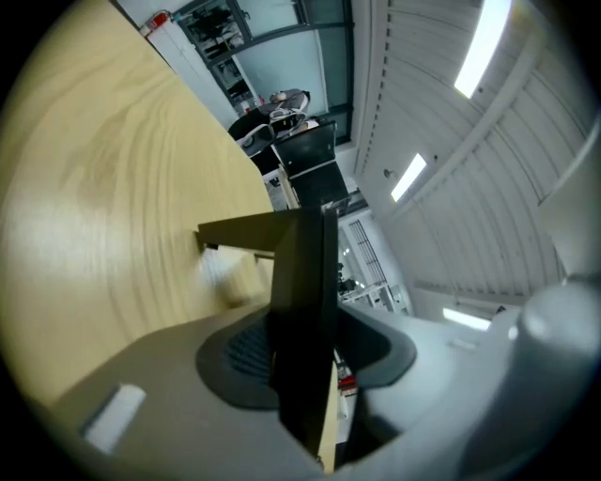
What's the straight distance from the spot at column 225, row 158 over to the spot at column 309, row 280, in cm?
approx 23.9 centimeters

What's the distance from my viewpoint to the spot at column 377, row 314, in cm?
Depth: 7.0 centimeters.

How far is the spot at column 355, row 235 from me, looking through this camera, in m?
About 4.630 meters from the camera.

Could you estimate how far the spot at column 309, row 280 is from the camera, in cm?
It's roughly 6.8 centimeters from the lens.

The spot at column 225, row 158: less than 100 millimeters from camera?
No

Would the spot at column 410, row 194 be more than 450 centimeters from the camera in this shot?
No

